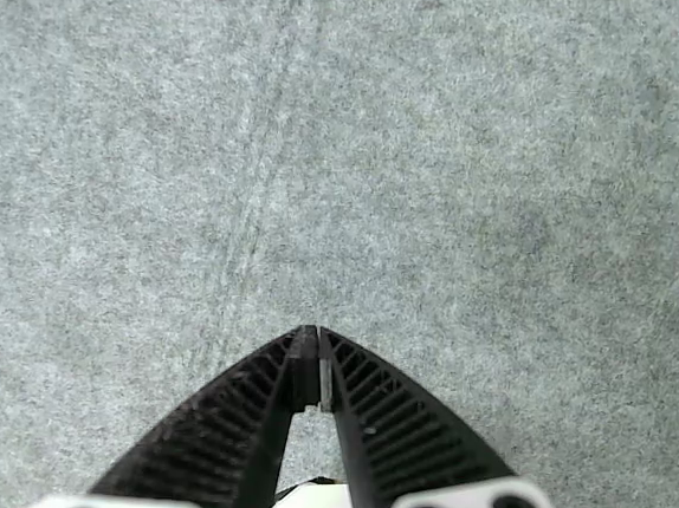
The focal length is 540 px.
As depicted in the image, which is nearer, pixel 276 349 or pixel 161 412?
pixel 276 349

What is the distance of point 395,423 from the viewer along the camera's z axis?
3.84 inches

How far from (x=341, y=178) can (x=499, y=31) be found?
3.63 inches

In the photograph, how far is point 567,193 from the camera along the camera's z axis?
0.763 ft

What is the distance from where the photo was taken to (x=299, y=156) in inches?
9.47

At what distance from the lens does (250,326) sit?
247 mm

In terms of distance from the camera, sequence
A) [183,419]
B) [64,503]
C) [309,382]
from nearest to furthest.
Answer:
1. [64,503]
2. [183,419]
3. [309,382]

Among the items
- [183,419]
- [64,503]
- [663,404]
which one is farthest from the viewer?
[663,404]

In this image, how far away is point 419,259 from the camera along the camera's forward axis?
0.786 feet

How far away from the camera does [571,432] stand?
0.239 meters

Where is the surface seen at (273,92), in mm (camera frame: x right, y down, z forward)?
(-29, -72, 240)

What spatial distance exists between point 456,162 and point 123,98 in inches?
6.01

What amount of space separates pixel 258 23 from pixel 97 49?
75 mm

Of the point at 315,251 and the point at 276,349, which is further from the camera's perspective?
the point at 315,251

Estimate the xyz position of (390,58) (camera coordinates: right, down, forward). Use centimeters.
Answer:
(2.2, -8.5, 23.5)

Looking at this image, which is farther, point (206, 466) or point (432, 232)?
point (432, 232)

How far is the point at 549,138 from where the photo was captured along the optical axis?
0.761ft

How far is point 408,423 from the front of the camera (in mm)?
97

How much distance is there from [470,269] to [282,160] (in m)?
0.097

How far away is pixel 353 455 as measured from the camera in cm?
9.4

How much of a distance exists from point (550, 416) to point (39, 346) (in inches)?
9.37

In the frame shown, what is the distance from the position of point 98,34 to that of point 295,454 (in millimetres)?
211

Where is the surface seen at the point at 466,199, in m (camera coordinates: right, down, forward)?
(0.056, -0.024, 0.236)
